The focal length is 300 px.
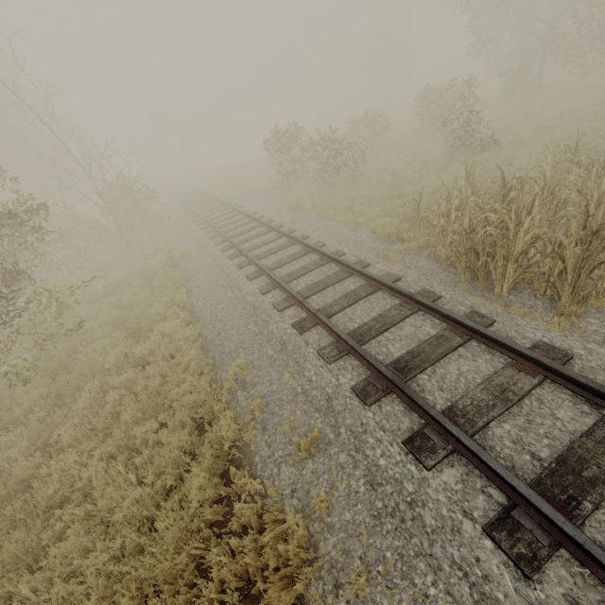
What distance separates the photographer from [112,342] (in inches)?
313

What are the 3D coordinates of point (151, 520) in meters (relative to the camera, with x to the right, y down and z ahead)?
(-2.15, 3.10, 4.30)

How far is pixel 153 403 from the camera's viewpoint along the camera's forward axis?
18.3 ft

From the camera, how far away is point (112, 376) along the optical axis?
6715mm

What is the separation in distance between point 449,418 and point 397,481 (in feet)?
3.18

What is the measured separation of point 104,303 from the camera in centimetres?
1010

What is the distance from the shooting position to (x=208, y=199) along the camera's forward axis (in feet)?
64.8

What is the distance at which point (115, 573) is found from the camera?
3578mm

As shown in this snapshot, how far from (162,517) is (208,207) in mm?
16499

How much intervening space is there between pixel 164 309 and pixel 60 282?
7853mm

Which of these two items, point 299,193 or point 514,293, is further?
point 299,193

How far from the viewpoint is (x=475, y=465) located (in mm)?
3121

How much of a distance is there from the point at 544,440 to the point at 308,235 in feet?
25.7

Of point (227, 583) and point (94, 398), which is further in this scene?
point (94, 398)

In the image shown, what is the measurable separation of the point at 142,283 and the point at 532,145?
16.3m

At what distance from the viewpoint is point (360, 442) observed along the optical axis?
12.4 feet

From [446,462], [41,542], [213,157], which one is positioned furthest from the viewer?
[213,157]

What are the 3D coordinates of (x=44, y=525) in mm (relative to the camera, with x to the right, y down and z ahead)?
(-3965, 3427, 4656)

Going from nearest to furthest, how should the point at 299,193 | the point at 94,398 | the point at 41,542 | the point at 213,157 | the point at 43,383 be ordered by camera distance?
the point at 41,542, the point at 94,398, the point at 43,383, the point at 299,193, the point at 213,157

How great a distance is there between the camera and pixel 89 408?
617 centimetres

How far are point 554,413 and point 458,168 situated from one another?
1175cm

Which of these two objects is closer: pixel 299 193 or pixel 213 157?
pixel 299 193

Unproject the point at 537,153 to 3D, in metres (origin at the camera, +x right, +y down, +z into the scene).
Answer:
(8.58, -5.44, 11.05)
